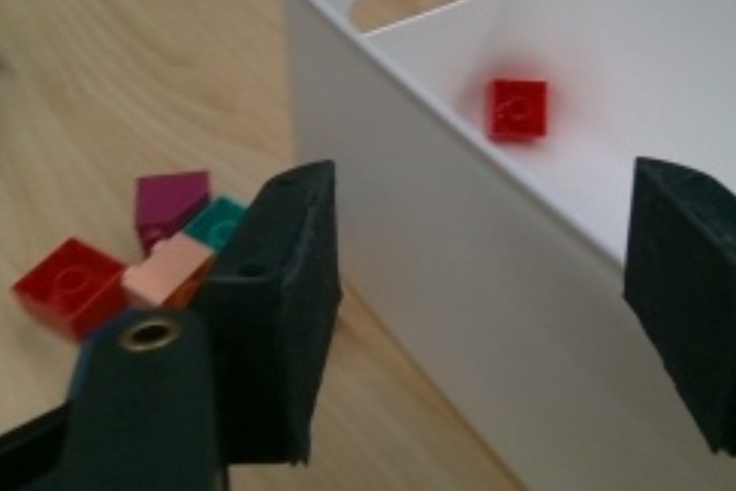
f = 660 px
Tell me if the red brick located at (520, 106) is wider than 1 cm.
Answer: yes
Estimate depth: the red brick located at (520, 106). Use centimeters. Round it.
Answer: about 37 cm
